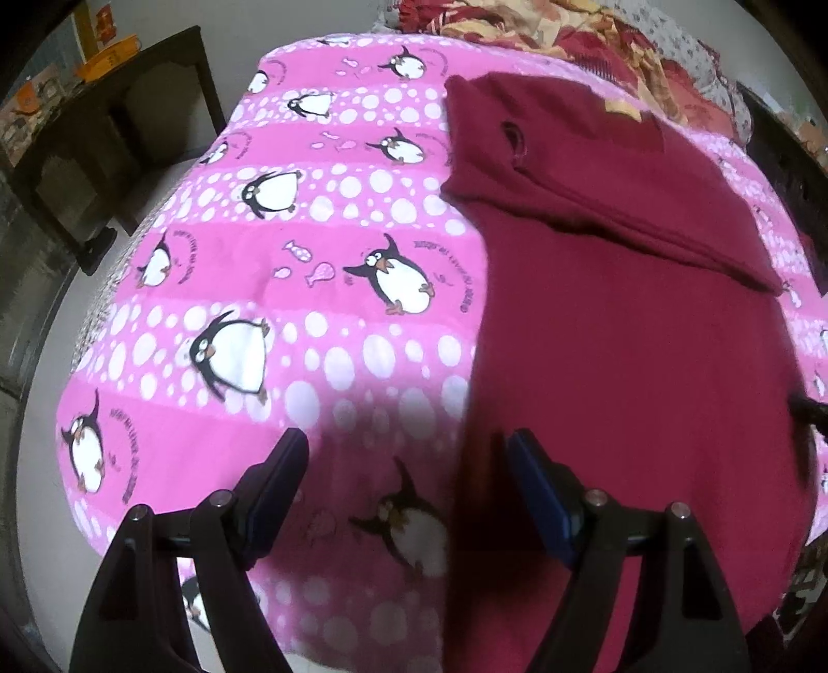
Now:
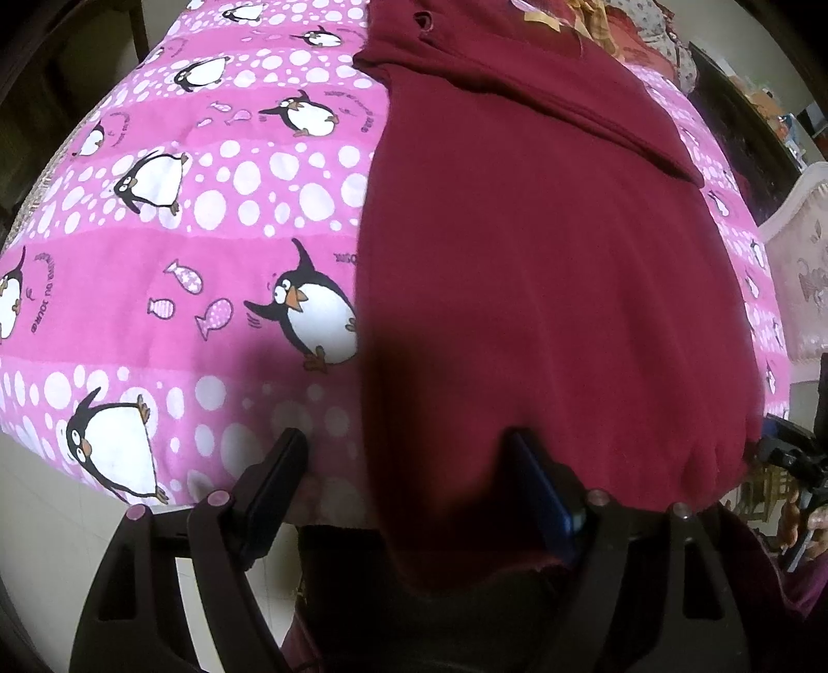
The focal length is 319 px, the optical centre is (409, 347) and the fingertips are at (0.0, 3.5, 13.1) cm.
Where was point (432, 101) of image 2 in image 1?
[529, 253]
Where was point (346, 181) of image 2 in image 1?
[446, 383]
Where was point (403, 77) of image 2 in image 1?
[498, 225]
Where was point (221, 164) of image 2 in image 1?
[308, 344]
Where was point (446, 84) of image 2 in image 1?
[541, 227]
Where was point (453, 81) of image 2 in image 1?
[548, 223]
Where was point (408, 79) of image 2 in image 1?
[504, 226]
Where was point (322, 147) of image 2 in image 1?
[419, 333]
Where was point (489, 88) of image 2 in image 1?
[584, 229]
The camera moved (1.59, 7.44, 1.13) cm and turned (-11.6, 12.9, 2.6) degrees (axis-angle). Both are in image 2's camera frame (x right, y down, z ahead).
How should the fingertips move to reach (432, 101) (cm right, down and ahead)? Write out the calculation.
Same point in image 1: (529, 253)
Lens distortion: too large to triangulate
Depth ≈ 16.2 cm
Right of the camera ≈ 1.5 cm
Down from the camera ≈ -16.1 cm
From the fingertips = (right, down, depth) − fingertips = (1.5, -16.1, 16.2) − (0.0, 3.5, 13.1) = (1.5, -19.6, 3.1) cm
Between the fingers? no
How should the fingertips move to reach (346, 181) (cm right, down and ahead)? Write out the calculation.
Same point in image 1: (446, 383)
Lens distortion: too large to triangulate
Depth ≈ 15.1 cm
Right of the camera ≈ -3.4 cm
Down from the camera ≈ -8.8 cm
From the fingertips = (right, down, depth) − fingertips = (-3.4, -8.8, 15.1) − (0.0, 3.5, 13.1) = (-3.4, -12.3, 2.0) cm
Between the fingers? no
